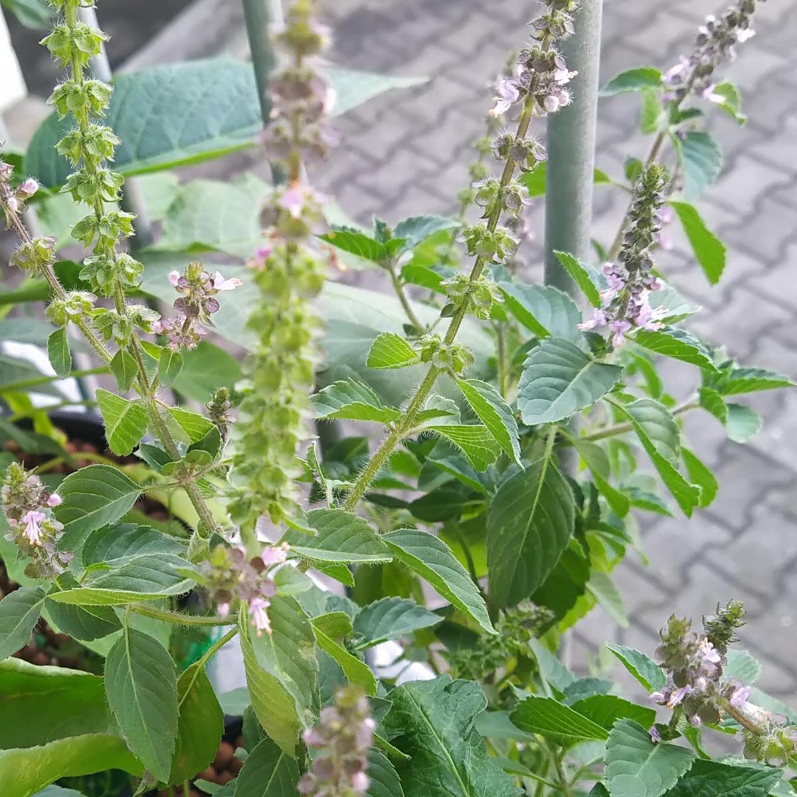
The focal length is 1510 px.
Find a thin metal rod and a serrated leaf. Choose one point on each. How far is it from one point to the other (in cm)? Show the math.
Thin metal rod: pixel (130, 182), depth ≈ 59.7 cm
Serrated leaf: pixel (527, 531), depth ≈ 49.7 cm
Difference in the image plane ≈ 19.6 cm
Depth difference = 59.7 - 49.7 = 10.0 cm
Total distance = √(difference in the image plane² + depth difference²) = √(19.6² + 10.0²) = 22.0 cm
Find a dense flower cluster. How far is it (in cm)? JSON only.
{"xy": [634, 263], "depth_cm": 44.7}
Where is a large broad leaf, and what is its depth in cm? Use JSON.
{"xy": [187, 115], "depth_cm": 61.7}
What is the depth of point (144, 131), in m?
0.611
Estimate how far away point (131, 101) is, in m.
0.620
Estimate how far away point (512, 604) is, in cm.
50.0
